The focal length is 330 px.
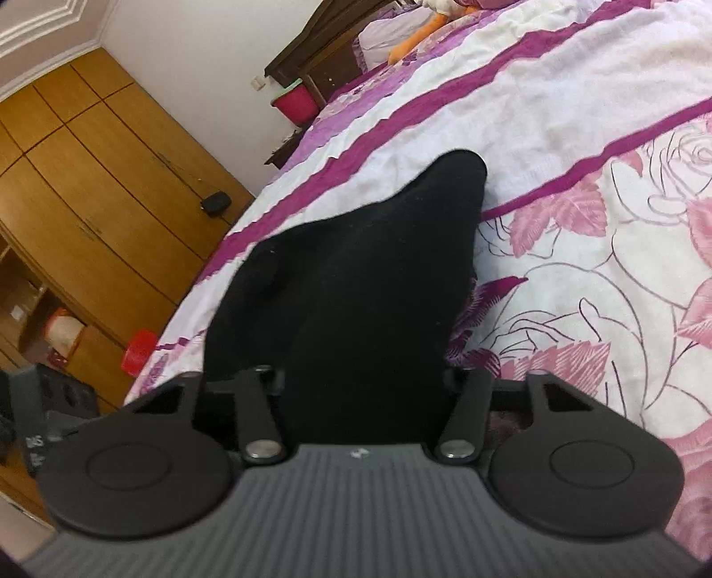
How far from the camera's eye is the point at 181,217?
6.891 feet

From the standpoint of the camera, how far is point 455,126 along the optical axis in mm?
289

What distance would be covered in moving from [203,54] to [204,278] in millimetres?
2068

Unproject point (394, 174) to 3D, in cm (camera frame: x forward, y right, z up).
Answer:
(31.0, 3.3, 9.5)

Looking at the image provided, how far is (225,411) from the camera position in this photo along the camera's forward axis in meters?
0.078

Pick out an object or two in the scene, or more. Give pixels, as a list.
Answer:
- black sock [356, 276]

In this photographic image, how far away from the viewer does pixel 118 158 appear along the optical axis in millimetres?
1776

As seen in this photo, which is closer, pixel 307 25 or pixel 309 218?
pixel 309 218

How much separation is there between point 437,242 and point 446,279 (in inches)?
0.67

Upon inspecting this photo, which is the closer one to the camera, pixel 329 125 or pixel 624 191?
pixel 624 191

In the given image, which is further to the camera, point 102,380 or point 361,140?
point 102,380

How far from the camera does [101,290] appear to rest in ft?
4.941

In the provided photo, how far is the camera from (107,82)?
1769 mm

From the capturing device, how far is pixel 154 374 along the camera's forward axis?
525 mm

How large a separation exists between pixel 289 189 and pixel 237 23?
1.849 m

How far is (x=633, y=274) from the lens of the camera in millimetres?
105

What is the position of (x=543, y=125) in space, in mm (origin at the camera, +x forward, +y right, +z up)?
(199, 134, 108)

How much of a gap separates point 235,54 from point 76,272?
1.763 meters
